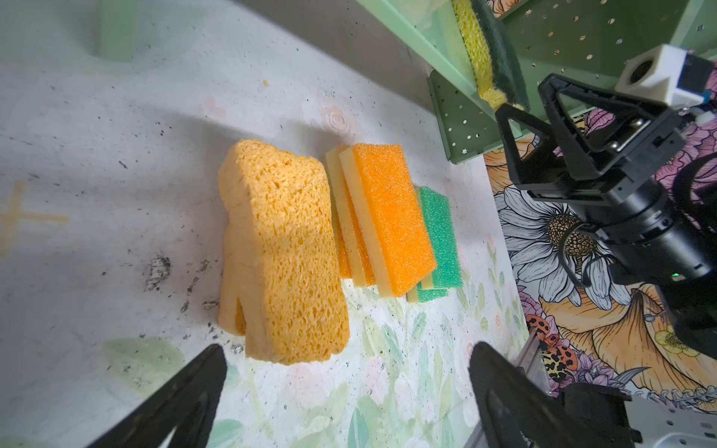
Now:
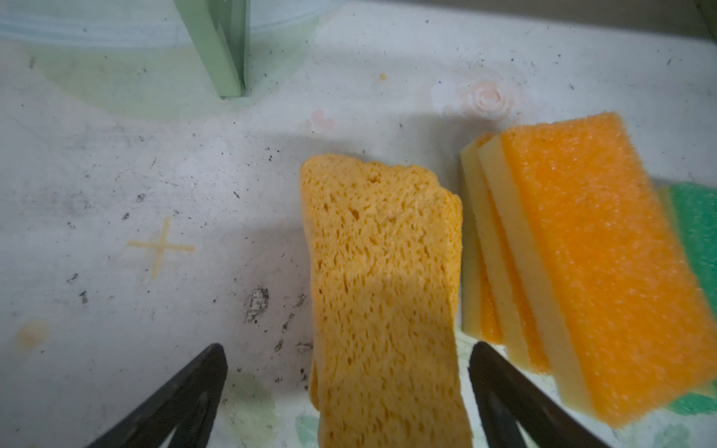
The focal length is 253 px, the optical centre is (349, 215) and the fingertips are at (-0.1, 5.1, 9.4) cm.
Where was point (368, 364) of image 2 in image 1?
[291, 279]
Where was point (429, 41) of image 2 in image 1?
[299, 66]
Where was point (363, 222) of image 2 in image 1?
[282, 190]
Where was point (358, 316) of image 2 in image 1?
[283, 250]
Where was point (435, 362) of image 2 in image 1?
[328, 273]
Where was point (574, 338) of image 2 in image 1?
[385, 257]
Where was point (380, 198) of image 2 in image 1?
[291, 176]
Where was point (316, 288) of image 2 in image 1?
[256, 233]
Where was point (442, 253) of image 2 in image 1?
[328, 211]
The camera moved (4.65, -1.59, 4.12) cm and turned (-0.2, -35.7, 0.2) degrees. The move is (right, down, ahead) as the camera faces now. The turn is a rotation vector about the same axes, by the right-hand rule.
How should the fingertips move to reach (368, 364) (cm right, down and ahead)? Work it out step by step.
In image 1: (291, 279)
Lens distortion: small
With the camera's turn undone = (291, 279) rotated by (0.2, 35.7, -0.2) degrees = (456, 282)
Parallax in x = 456 − 368 = 88 px
Pixels from centre = 456 − 349 = 107 px
Depth = (focal length × move right − pixels from centre × move ahead) ÷ parallax = (253 × 4.65 − 107 × 4.12) ÷ 88 = (1176.45 − 440.84) ÷ 88 = 735.61 ÷ 88 = 8.4 cm
Right of the camera ≈ 0.6 cm
Down from the camera ≈ 4.6 cm
From the fingertips = (right, down, depth) − fingertips = (0.6, 4.6, 8.4) − (-0.1, 5.1, 9.4) = (0.7, -0.5, -1.0) cm
If I closed now, would that point be between the fingertips? yes
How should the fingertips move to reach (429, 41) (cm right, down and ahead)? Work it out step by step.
In image 1: (299, 66)
Lens distortion: small
With the camera's turn undone = (299, 66) rotated by (0.2, 35.7, -0.2) degrees = (464, 53)
Parallax in x = 464 − 429 = 35 px
Pixels from centre = 464 − 349 = 115 px
Depth = (focal length × move right − pixels from centre × move ahead) ÷ parallax = (253 × 4.65 − 115 × 4.12) ÷ 35 = (1176.45 − 473.8) ÷ 35 = 702.65 ÷ 35 = 20.1 cm
Right of the camera ≈ 6.4 cm
Down from the camera ≈ -13.0 cm
From the fingertips = (right, down, depth) − fingertips = (6.4, -13.0, 20.1) − (-0.1, 5.1, 9.4) = (6.5, -18.1, 10.7) cm
If I closed now, would that point be between the fingertips? no
